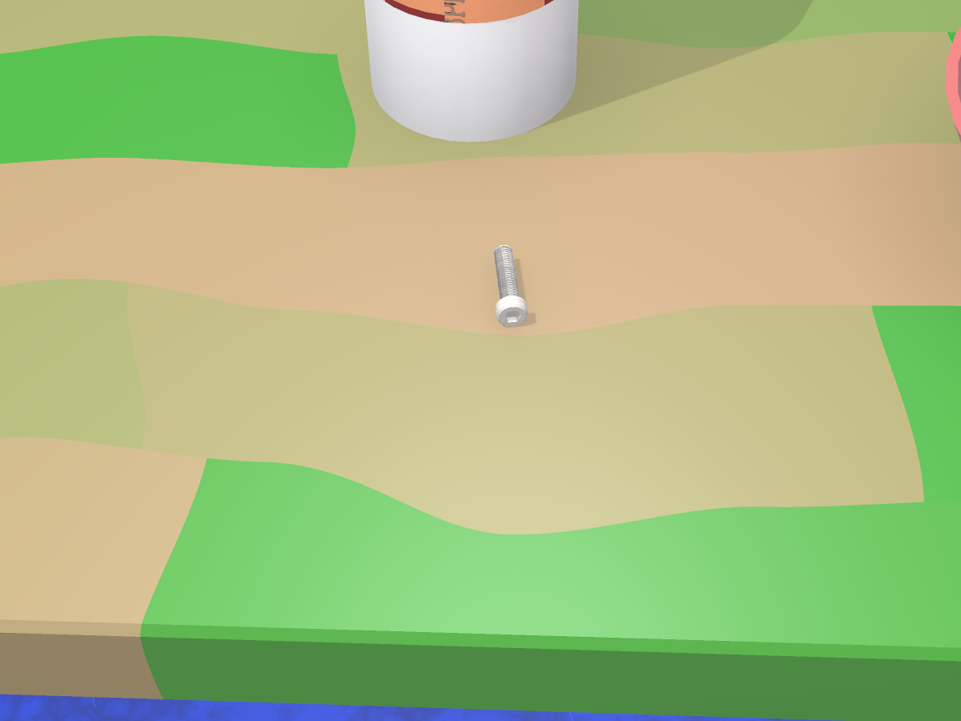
The spot at pixel (741, 289) sits 39.7 cm from the camera.
In this image, the depth of the bolt at (508, 291) is roughly 39.0 cm.
Measured from the camera, the farther of the spot at pixel (904, 495) and the spot at pixel (402, 18) is the spot at pixel (402, 18).
The scene depth at the spot at pixel (383, 296) is 39.8 cm.
Between the bolt at (508, 291) and the spot at pixel (383, 296), the distance is 3.3 cm.
Along the camera's viewing axis, the spot at pixel (450, 22) is 40.9 cm out.
Measured point to point, the spot at pixel (904, 495) and the spot at pixel (741, 289) are 7.2 cm apart.
